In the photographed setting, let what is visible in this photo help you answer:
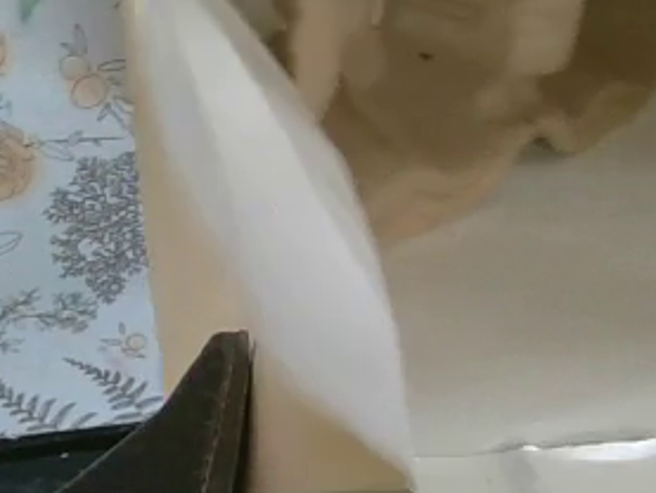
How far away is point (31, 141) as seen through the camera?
31.5cm

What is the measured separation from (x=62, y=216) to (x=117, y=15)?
0.246 feet

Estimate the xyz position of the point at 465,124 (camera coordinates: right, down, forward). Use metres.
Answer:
(0.041, -0.037, 0.288)

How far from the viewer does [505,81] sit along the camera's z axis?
11.07 inches

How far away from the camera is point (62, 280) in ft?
1.117

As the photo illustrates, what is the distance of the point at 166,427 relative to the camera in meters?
0.101

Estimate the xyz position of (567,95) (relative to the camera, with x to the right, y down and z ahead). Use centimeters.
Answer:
(7.8, -4.9, 31.1)

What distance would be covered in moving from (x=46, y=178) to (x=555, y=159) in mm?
176

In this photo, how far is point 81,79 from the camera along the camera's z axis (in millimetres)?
311

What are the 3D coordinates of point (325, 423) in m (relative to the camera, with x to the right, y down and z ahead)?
(0.000, 0.020, 0.104)

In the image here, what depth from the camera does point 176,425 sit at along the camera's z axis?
0.102 m

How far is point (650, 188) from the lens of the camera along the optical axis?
11.66 inches

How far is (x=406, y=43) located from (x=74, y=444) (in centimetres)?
21.5

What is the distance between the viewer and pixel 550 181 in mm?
310

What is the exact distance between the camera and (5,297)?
1.102 feet
